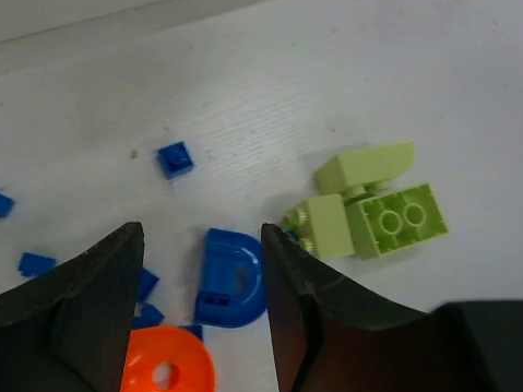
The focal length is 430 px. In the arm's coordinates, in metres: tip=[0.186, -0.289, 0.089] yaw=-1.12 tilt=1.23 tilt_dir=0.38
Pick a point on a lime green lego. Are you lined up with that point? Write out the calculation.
Lime green lego: pixel (390, 223)
Where the gripper would land if lowered vertically: (187, 267)
Offset right in the picture ≈ 0.111 m
Offset up in the picture ≈ 0.023 m
Picture right, in the arm's axes = (cos(yaw), sin(yaw)) = (cos(-1.12), sin(-1.12)) = (0.436, -0.900)
Picture up, in the arm's axes = (-sin(yaw), cos(yaw)) = (0.900, 0.436)
Move = offset right × picture right + offset up × picture up = 0.111 × (0.436, -0.900) + 0.023 × (0.900, 0.436) = (0.069, -0.090) m
Goal = tip + move = (0.186, -0.289) + (0.069, -0.090) = (0.255, -0.379) m
Length of the move = √(0.069² + (-0.090)²) = 0.113 m
Lined up (within 0.02 m)? 0.113 ≥ 0.02, so no
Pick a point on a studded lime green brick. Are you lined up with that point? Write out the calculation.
Studded lime green brick: pixel (317, 221)
Where the gripper would land if lowered vertically: (187, 267)
Offset right in the picture ≈ 0.063 m
Offset up in the picture ≈ 0.020 m
Picture right, in the arm's axes = (cos(yaw), sin(yaw)) = (cos(-1.12), sin(-1.12)) = (0.436, -0.900)
Picture up, in the arm's axes = (-sin(yaw), cos(yaw)) = (0.900, 0.436)
Move = offset right × picture right + offset up × picture up = 0.063 × (0.436, -0.900) + 0.020 × (0.900, 0.436) = (0.045, -0.048) m
Goal = tip + move = (0.186, -0.289) + (0.045, -0.048) = (0.231, -0.337) m
Length of the move = √(0.045² + (-0.048)²) = 0.066 m
Lined up (within 0.02 m)? 0.066 ≥ 0.02, so no
